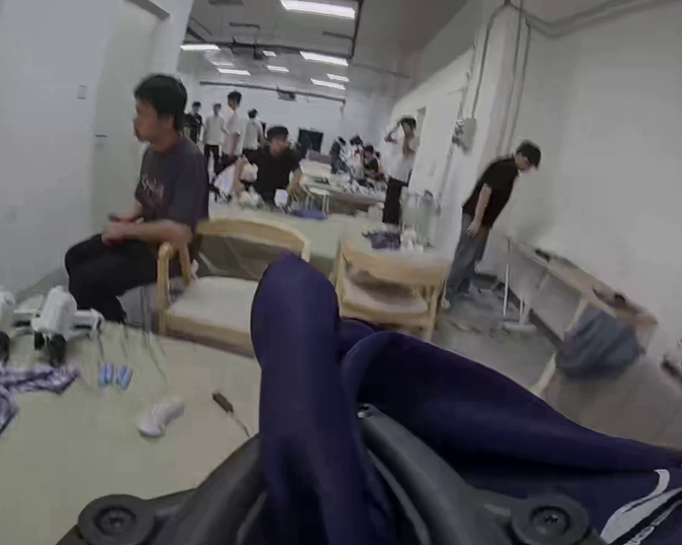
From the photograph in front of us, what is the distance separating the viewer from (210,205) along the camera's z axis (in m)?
2.402

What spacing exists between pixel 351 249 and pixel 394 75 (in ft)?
22.095

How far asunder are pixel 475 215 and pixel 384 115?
5.190 m

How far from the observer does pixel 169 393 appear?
0.687 meters

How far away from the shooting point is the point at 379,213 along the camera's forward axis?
5127mm

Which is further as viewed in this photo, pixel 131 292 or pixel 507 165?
pixel 507 165

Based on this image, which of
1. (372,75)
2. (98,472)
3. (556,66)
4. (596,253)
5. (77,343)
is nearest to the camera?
(98,472)

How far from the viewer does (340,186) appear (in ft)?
16.950

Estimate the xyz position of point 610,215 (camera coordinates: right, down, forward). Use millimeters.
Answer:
(2217, -447, 1937)

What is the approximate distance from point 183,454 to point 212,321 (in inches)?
22.75

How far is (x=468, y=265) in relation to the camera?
276.7 cm

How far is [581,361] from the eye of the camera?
72.5 cm

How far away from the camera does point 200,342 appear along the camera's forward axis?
1.049m

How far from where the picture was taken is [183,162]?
1077mm

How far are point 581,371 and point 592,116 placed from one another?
2729 millimetres

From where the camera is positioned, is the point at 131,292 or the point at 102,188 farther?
the point at 102,188

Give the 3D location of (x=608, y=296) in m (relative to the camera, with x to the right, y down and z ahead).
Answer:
(1.710, 0.169, 1.535)

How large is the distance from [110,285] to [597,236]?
10.748 feet

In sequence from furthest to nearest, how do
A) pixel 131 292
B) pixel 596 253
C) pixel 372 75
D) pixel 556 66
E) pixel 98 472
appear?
pixel 372 75 > pixel 556 66 > pixel 596 253 > pixel 131 292 > pixel 98 472

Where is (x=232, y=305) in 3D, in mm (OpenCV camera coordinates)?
(-431, 134, 1200)

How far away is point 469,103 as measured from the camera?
11.510ft

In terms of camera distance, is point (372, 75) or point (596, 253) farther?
point (372, 75)

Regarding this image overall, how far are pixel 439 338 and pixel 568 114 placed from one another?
2.634 meters
